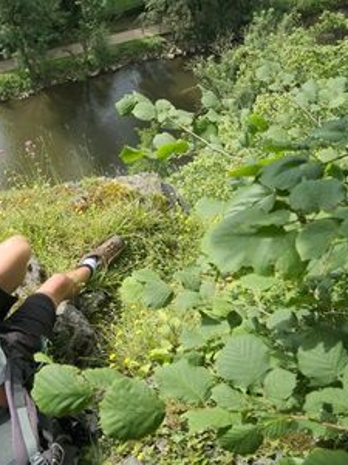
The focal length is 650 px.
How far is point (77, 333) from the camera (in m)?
3.627
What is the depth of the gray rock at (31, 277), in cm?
411.7
